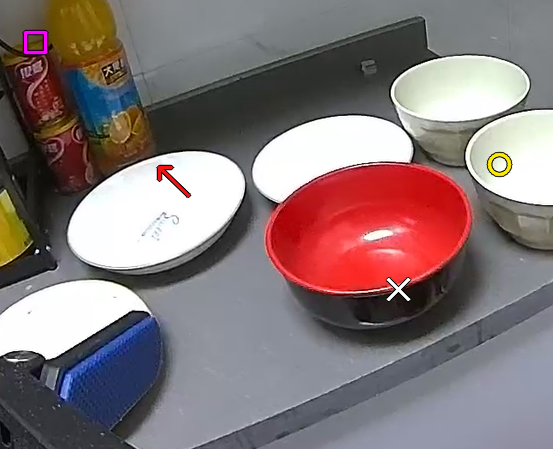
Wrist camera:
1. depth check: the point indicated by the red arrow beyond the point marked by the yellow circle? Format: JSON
{"result": true}
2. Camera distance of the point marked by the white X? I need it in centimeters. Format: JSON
{"result_cm": 42.8}
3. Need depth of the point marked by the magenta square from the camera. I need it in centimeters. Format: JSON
{"result_cm": 71.9}
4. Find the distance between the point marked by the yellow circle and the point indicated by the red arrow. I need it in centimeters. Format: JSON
{"result_cm": 38.2}
